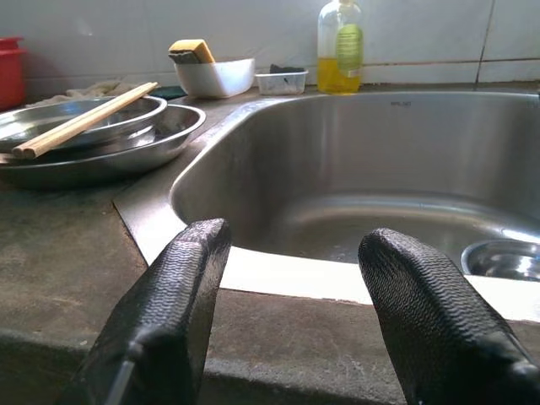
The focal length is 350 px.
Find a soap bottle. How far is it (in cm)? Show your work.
Position in the image: (340, 38)
Opposite edges: (318, 46), (363, 47)
Size in pixels = √((363 - 318)² + (47 - 46)²) = 45 px
Real size ≈ 6.8 cm
Distance = focal length × real size / size in pixels = 350 × 6.8 / 45 = 52.9 cm
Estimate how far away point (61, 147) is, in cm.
21.6
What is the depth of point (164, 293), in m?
0.063
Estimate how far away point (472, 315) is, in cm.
6.0
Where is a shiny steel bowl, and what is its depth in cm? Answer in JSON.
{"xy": [21, 126], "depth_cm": 29.8}
